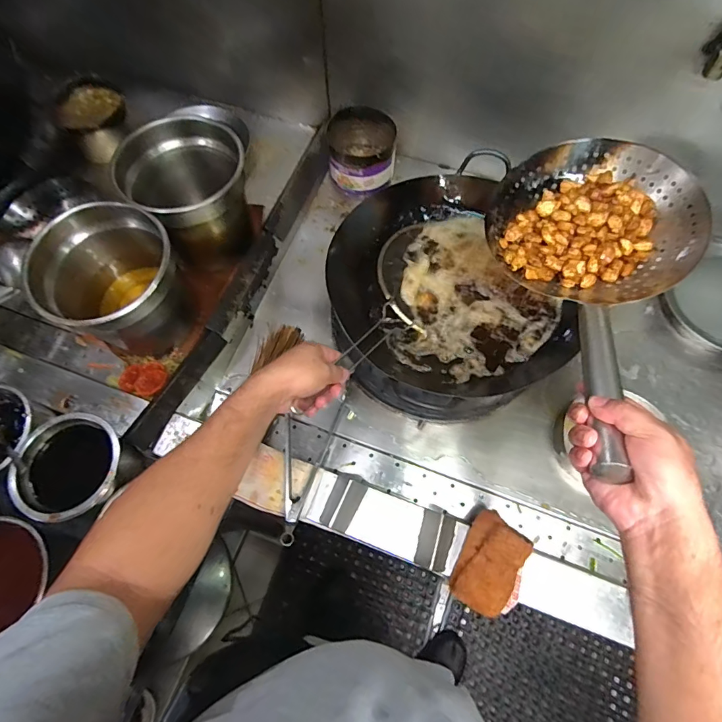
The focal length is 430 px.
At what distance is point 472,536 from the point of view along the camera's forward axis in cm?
68.2

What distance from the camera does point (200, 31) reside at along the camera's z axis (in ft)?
3.80

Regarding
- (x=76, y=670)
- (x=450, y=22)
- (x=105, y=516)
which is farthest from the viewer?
(x=450, y=22)

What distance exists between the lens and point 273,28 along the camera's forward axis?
1040 millimetres

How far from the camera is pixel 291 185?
3.337ft

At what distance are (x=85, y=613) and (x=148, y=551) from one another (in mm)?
76

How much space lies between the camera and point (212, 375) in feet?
2.77

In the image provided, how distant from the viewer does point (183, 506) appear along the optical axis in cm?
38.6

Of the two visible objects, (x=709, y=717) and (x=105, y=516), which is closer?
(x=709, y=717)

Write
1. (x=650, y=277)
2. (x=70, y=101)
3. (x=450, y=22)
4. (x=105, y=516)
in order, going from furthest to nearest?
(x=70, y=101) → (x=450, y=22) → (x=650, y=277) → (x=105, y=516)

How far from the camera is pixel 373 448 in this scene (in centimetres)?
79.9

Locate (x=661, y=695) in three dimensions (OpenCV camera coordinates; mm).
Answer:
(212, 236, 304)

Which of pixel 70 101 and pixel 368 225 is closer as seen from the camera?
pixel 368 225

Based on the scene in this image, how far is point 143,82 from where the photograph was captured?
1.26 meters

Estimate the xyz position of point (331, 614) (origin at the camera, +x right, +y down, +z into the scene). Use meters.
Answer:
(-0.092, 0.783, 1.327)

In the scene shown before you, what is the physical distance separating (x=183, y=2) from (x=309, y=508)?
4.195 ft

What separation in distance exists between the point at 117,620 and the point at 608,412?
419 millimetres

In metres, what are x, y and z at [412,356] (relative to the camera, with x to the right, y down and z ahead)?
(0.085, -0.007, 0.721)

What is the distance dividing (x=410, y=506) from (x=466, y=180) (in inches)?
24.56

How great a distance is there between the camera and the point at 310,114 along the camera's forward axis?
1.11 m

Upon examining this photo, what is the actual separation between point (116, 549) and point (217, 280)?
2.173 ft

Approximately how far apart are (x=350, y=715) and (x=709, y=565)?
28.0 cm

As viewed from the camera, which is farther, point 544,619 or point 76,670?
point 544,619
